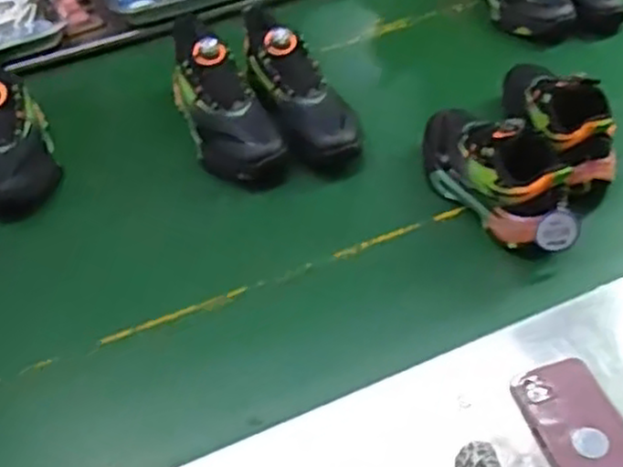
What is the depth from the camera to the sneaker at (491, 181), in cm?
86.6
